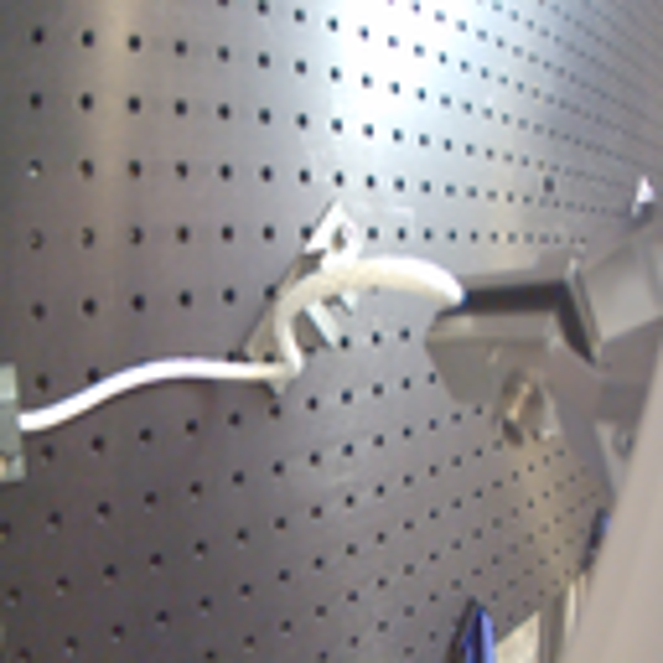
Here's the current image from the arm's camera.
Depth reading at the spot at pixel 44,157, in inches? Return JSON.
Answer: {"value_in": 8.7}
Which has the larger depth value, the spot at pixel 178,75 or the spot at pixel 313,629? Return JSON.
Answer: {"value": "spot at pixel 313,629"}
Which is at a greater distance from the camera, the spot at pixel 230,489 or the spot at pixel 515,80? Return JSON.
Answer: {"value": "spot at pixel 515,80"}
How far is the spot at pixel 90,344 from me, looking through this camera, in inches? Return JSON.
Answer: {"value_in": 9.3}
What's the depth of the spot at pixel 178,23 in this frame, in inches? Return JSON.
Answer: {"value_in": 10.1}
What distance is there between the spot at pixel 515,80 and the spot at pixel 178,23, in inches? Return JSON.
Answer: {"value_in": 11.4}
